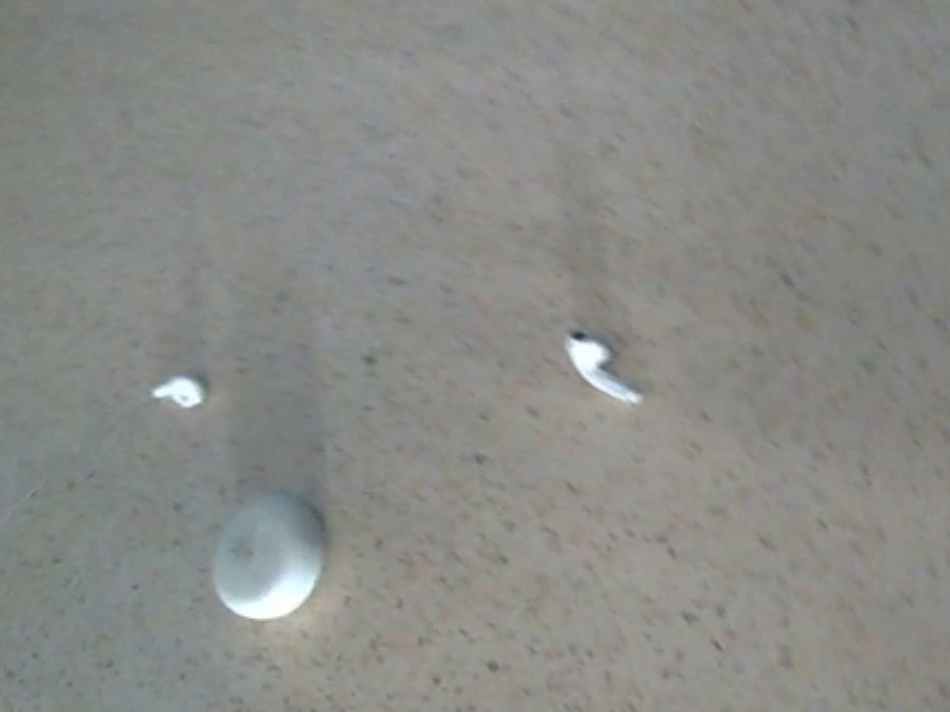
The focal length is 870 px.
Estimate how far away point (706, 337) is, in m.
0.293
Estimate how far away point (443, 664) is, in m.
0.307
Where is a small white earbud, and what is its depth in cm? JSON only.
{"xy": [590, 359], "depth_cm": 30.0}
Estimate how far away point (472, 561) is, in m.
0.312
